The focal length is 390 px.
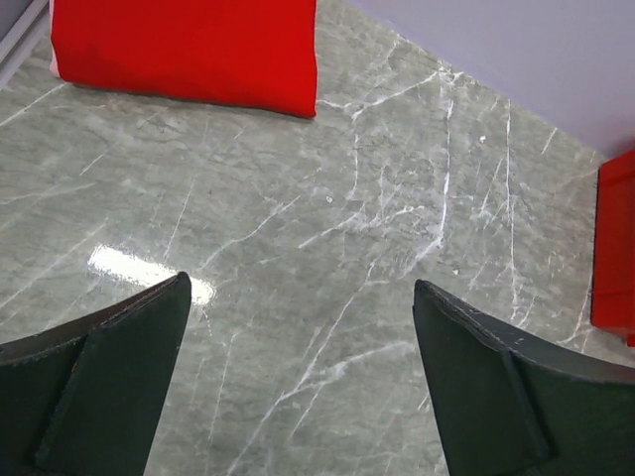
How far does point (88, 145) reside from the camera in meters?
0.363

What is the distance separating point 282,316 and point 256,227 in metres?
0.094

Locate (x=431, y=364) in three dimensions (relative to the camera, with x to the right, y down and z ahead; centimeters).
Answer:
(3.7, 4.0, 12.6)

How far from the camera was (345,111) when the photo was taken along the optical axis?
1.533 feet

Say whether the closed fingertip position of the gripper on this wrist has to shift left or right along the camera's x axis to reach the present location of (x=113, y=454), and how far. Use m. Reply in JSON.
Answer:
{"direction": "left", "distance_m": 0.044}

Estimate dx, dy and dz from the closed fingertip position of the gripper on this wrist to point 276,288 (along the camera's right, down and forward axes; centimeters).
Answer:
(-3.4, 3.0, 24.1)

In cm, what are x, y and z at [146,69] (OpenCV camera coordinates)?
(-15.8, -15.9, 35.9)

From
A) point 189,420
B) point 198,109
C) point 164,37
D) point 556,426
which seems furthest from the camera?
point 198,109

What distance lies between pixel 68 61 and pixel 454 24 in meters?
0.446

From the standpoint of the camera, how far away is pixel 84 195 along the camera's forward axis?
0.352 m

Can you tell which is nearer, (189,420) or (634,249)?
(189,420)

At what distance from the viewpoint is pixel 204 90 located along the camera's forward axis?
0.385 meters

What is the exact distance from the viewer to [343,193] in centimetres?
44.0

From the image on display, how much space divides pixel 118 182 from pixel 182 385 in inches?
7.73

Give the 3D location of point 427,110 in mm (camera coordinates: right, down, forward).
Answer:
(146, -171, 510)

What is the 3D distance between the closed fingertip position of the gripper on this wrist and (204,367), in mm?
245

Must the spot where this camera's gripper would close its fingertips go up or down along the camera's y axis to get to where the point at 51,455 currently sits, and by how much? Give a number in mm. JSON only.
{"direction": "down", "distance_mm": 24}

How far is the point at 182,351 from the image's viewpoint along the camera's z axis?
0.349 meters

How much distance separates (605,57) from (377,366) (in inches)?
18.54

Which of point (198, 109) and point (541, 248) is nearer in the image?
point (198, 109)

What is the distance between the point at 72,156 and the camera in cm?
35.7

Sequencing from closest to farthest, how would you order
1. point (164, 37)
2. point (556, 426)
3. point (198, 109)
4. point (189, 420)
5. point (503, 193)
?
1. point (556, 426)
2. point (189, 420)
3. point (164, 37)
4. point (198, 109)
5. point (503, 193)

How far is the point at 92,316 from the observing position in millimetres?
102

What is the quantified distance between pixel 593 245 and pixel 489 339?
1.934 feet

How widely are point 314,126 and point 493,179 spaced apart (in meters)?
0.257

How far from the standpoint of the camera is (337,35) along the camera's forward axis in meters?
0.491

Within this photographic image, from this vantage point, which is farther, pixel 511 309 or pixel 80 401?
pixel 511 309
